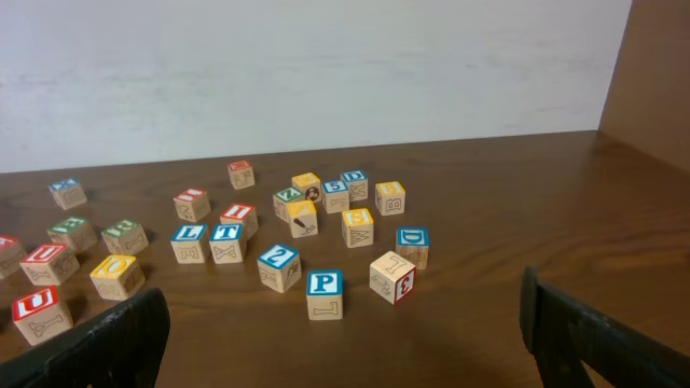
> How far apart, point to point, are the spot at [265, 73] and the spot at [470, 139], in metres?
Roughly 0.377 m.
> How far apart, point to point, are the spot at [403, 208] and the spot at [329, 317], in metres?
Roughly 0.184 m.
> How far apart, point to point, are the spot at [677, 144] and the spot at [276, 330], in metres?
Roughly 0.636 m.
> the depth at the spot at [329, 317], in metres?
Roughly 0.301 m.
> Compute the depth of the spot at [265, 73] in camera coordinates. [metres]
Roughly 0.555 m.
